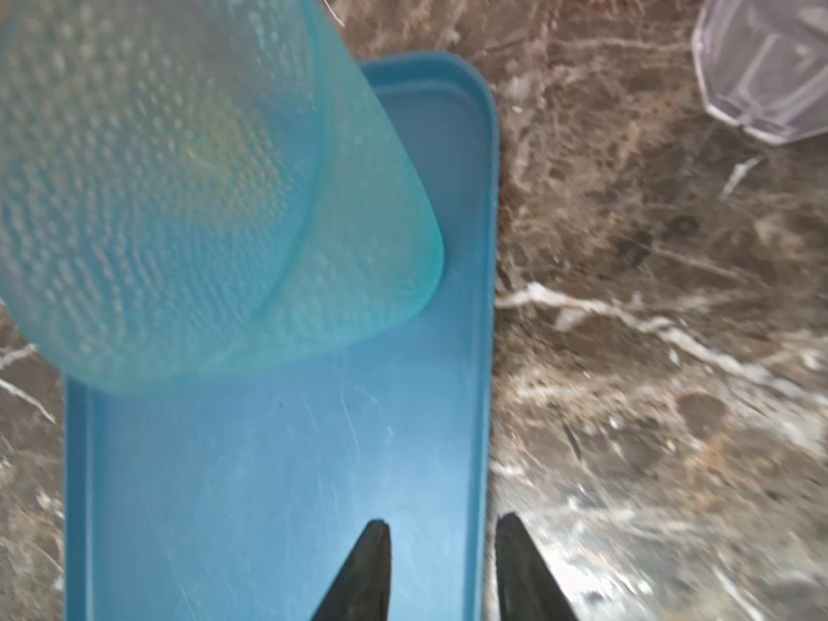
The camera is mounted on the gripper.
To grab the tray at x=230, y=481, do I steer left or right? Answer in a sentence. The tray at x=230, y=481 lies to the gripper's left.
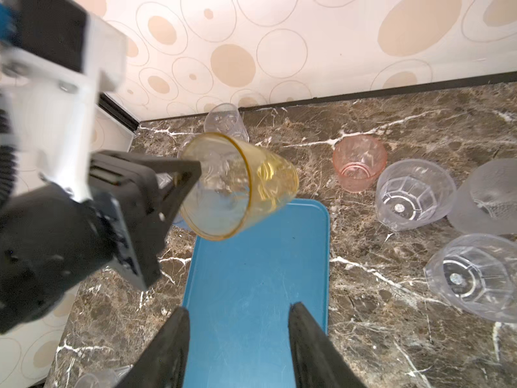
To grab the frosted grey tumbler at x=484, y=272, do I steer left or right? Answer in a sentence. The frosted grey tumbler at x=484, y=272 lies to the gripper's right.
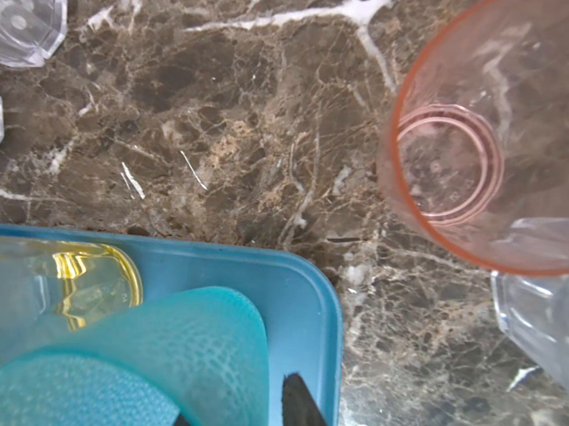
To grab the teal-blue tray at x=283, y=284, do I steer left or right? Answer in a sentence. The teal-blue tray at x=283, y=284 lies to the gripper's right.
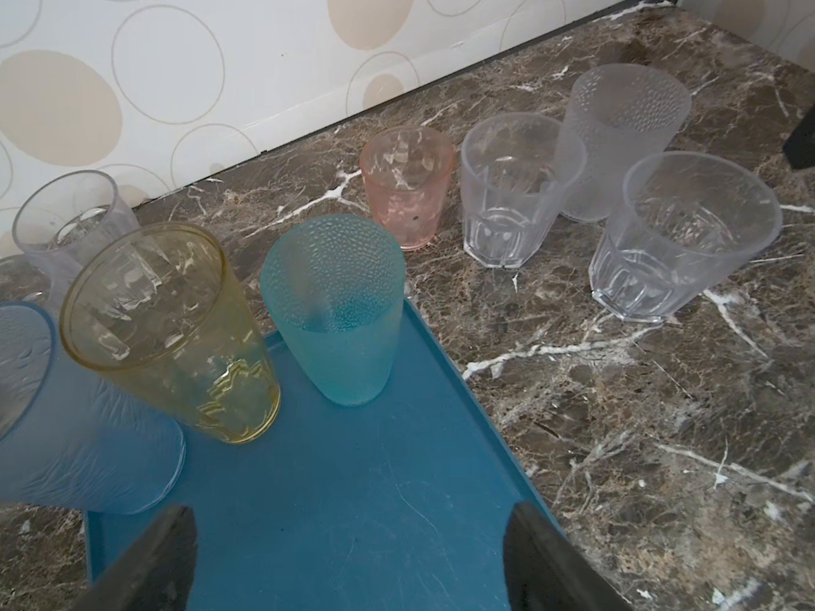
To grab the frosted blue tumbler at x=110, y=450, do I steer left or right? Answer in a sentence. The frosted blue tumbler at x=110, y=450 lies to the gripper's left.
